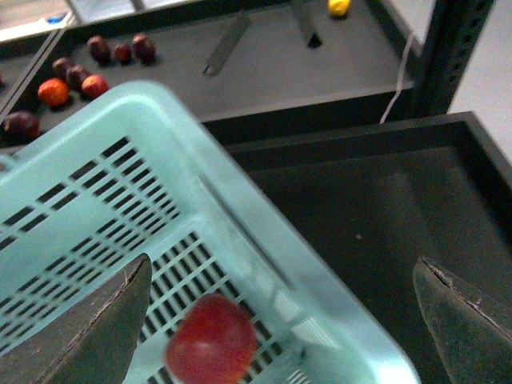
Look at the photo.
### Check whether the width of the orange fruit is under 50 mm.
no

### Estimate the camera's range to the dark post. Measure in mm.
544 mm

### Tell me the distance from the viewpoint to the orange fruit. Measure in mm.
1002 mm

